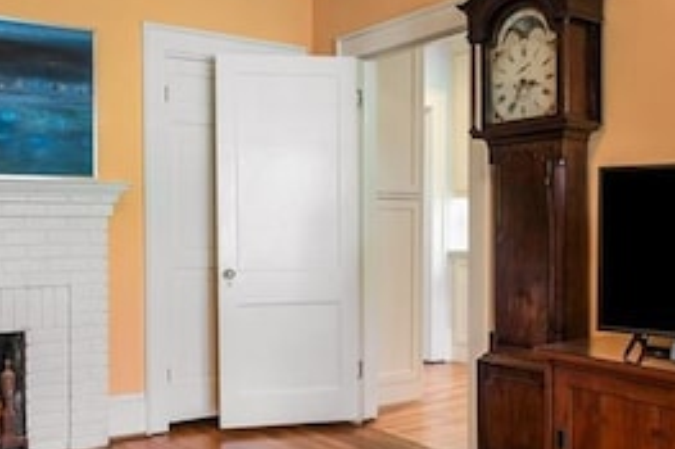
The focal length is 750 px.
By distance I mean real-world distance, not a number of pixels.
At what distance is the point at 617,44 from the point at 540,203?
0.69 metres

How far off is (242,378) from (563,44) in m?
2.31

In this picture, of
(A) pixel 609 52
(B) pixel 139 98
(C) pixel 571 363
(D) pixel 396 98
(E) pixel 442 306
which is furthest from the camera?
(E) pixel 442 306

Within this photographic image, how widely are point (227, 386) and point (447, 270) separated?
123 inches

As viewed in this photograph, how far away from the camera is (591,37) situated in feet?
10.5

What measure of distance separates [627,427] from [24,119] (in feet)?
9.45

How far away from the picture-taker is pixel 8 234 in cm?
347

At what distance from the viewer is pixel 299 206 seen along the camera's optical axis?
4227 mm

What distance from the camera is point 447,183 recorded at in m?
6.80

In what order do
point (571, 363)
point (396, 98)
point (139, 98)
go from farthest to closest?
point (396, 98) → point (139, 98) → point (571, 363)

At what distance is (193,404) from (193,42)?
6.73 feet

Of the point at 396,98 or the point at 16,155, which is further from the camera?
the point at 396,98

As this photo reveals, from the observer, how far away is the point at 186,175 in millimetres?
4176

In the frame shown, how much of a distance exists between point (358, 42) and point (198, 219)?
53.3 inches

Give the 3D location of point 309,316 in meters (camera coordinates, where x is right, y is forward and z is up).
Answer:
(-0.18, 4.25, -0.52)

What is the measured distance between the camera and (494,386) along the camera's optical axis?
3312mm

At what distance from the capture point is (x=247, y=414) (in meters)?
4.10

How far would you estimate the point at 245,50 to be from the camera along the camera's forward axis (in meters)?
4.41

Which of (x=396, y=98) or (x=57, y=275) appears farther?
(x=396, y=98)

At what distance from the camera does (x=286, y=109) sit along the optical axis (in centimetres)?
421

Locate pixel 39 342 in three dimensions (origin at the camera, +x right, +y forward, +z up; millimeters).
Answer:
(-1489, 3559, -590)

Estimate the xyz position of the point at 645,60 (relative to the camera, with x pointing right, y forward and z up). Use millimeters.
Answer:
(1142, 3082, 621)
